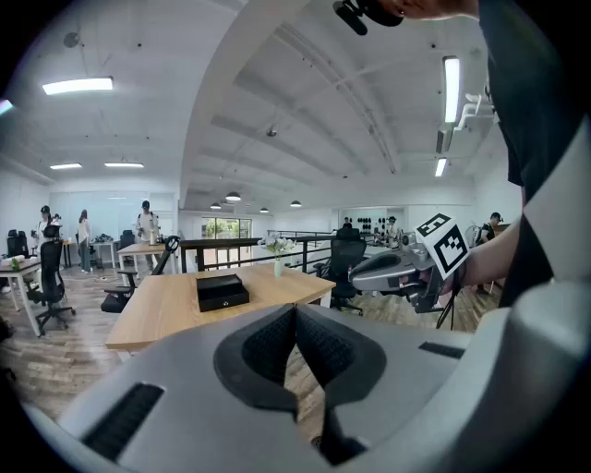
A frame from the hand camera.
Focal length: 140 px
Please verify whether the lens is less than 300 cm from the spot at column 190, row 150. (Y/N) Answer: Y
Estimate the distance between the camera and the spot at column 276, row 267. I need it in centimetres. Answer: 109
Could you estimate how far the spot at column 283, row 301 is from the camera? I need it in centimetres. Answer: 69
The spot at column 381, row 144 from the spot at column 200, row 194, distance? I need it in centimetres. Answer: 749
